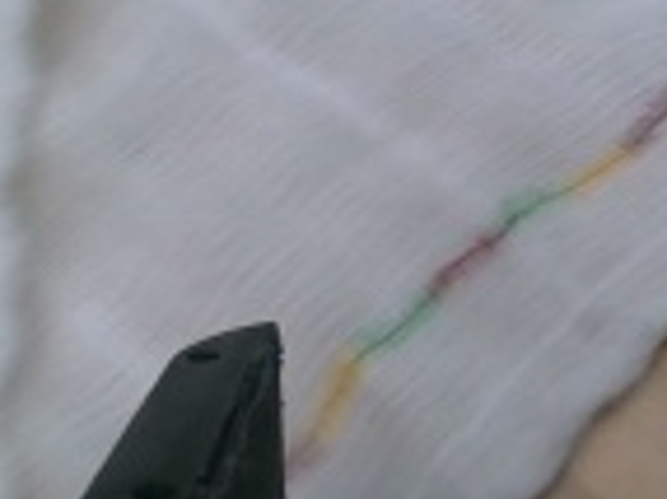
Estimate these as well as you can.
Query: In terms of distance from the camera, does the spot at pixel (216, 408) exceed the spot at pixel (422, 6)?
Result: no
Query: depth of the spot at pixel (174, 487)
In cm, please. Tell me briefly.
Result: Around 6.9 cm.
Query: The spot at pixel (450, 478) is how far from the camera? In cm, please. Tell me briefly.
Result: 12.7 cm.
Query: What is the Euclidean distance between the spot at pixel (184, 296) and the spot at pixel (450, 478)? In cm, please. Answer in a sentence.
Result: I'd say 4.5 cm.
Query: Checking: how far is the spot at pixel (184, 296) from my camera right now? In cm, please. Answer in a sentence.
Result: The spot at pixel (184, 296) sits about 14.4 cm away.
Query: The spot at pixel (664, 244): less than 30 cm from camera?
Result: yes
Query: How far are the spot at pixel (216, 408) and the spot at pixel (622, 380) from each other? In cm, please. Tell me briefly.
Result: Looks like 7.0 cm.
